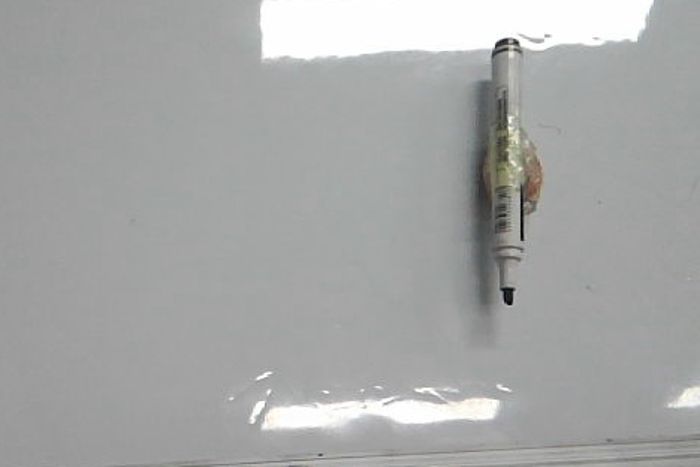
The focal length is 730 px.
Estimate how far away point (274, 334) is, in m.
0.356
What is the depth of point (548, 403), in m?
0.359
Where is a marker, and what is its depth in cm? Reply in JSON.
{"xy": [506, 162], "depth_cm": 35.5}
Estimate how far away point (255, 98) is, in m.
0.379
